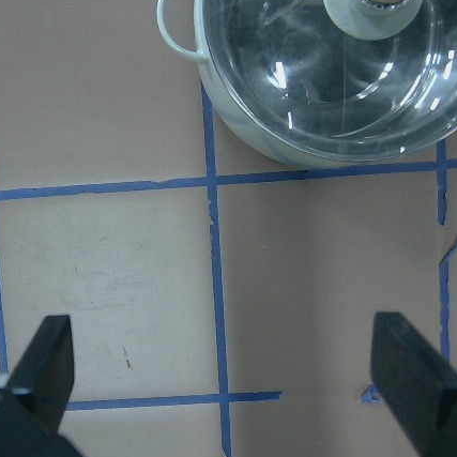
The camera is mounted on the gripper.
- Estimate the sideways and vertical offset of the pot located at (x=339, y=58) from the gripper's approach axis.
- Right by 120mm, up by 108mm
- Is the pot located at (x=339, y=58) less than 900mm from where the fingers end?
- Yes
